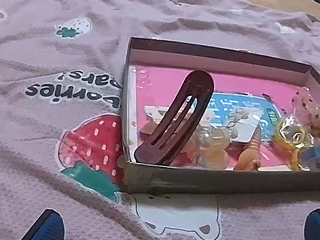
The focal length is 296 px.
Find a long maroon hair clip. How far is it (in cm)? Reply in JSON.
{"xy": [174, 120], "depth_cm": 27.4}
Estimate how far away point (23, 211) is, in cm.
20.6
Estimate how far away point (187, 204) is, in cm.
25.3
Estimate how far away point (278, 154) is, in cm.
32.7
